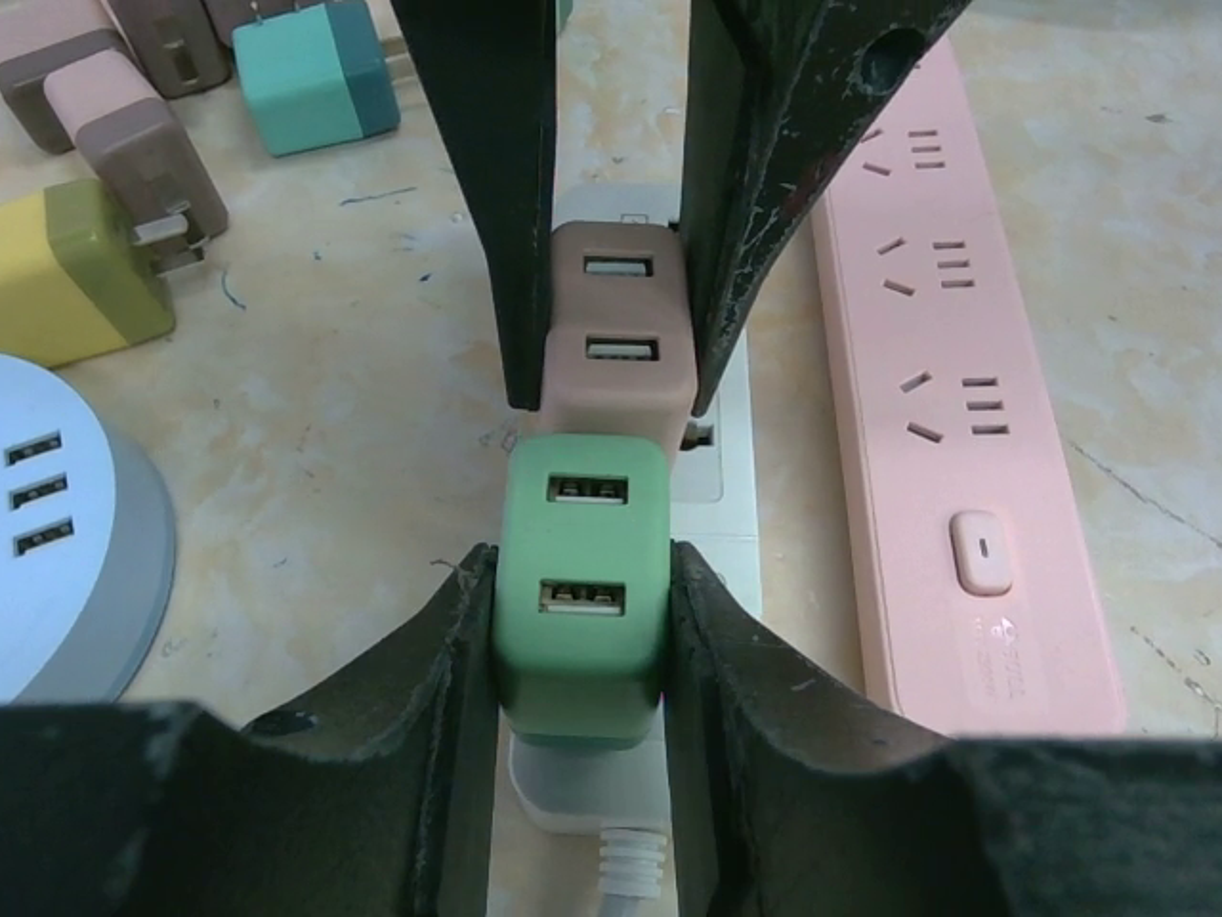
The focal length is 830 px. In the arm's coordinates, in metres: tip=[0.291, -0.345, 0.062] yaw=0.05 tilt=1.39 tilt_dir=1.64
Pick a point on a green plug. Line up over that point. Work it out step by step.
Green plug: pixel (583, 572)
Where the gripper would land: (582, 565)
Gap right in the picture ≈ 0.002 m
Gap up in the picture ≈ -0.013 m
Picture right, in the arm's axes = (cos(yaw), sin(yaw)) = (cos(0.05), sin(0.05)) = (0.999, 0.050)
Picture up, in the arm's axes = (-sin(yaw), cos(yaw)) = (-0.050, 0.999)
Move = gap right · picture right + gap up · picture up = 0.002 · (0.999, 0.050) + (-0.013) · (-0.050, 0.999) = (0.003, -0.013) m
New position = tip + move = (0.291, -0.345) + (0.003, -0.013) = (0.294, -0.358) m
Distance to move = √(0.003² + (-0.013)²) = 0.013 m
Lined up to begin with (within 0.02 m)? 0.013 < 0.02, so yes
